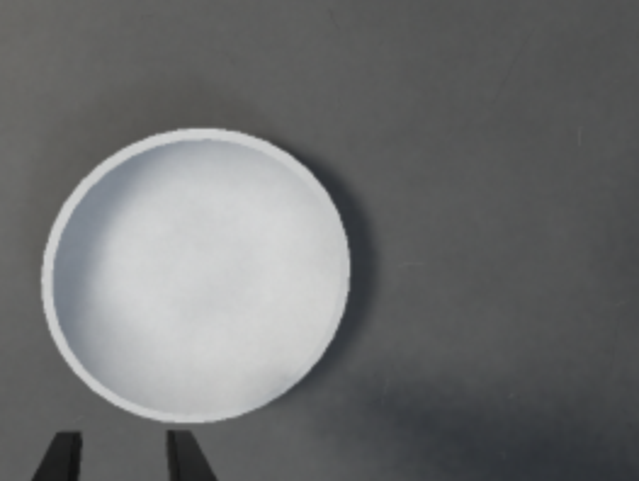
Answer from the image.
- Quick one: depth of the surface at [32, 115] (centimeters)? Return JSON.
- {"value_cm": 22.2}
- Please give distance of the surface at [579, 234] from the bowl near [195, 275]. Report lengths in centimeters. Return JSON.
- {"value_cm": 13.7}
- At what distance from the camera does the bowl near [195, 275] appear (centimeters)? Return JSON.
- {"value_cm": 24.8}
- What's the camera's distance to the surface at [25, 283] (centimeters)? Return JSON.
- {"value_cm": 23.5}
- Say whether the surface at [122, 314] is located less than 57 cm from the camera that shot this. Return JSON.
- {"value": true}
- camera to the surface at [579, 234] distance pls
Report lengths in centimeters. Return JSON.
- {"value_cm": 29.1}
